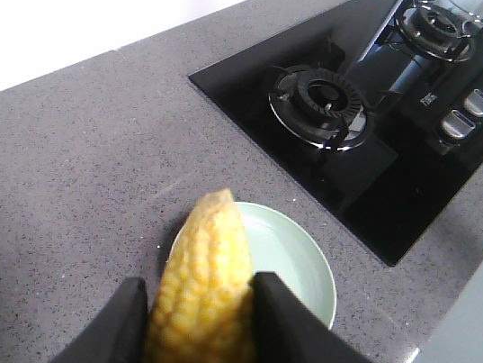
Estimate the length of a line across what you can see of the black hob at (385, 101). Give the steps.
Actual size ≈ 40.5 cm
Edges: (301, 24), (468, 178)
Apparent size = √((468 - 301)² + (178 - 24)²) = 227 px
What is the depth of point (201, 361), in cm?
9.1
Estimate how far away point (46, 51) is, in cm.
60.7
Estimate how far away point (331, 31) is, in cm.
87.7
